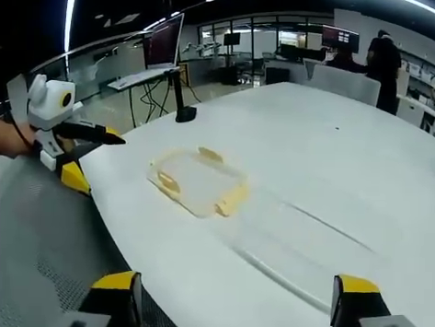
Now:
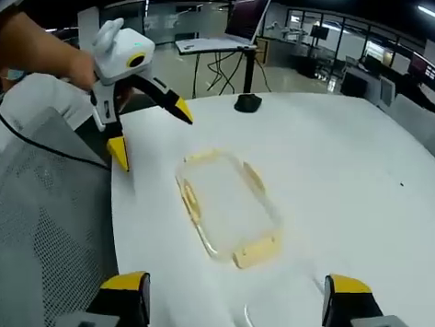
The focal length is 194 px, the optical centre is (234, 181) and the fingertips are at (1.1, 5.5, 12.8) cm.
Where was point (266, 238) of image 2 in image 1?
[236, 186]
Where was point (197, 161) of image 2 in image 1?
[161, 162]
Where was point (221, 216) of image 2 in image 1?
[195, 189]
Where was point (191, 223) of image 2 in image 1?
[174, 202]
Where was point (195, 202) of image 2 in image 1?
[173, 182]
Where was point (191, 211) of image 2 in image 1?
[171, 192]
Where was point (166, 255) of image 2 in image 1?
[161, 230]
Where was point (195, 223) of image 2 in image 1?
[177, 200]
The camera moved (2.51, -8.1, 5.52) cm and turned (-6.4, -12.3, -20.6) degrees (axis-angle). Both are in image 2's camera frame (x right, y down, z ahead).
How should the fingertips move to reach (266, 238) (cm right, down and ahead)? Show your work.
In image 1: (236, 186)
Lens distortion: small
Without the rotation = (236, 186) rotated by (6.4, 12.3, 20.6) degrees = (280, 173)
Disparity in y = 173 - 238 = -65 px
Pixels from centre = 173 - 181 = -8 px
Depth = (focal length * move down - pixels from centre * move ahead) / disparity = (194 * (-8.1) - (-8) * 5.52) / (-65) = (-1571.4 - (-44.16)) / (-65) = -1527.24 / (-65) = 23.5 cm
Right of the camera ≈ 3.9 cm
Down from the camera ≈ 7.3 cm
Offset = (right, down, depth) - fingertips = (3.9, 7.3, 23.5) - (1.1, 5.5, 12.8) = (2.8, 1.8, 10.7) cm
Is that point where the fingertips would close? no
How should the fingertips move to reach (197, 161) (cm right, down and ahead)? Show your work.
In image 1: (161, 162)
Lens distortion: too large to triangulate
Depth by eye ≈ 33.1 cm
Right of the camera ≈ -6.5 cm
Down from the camera ≈ -3.4 cm
Offset = (right, down, depth) - fingertips = (-6.5, -3.4, 33.1) - (1.1, 5.5, 12.8) = (-7.6, -8.9, 20.3) cm
Is that point where the fingertips would close? no
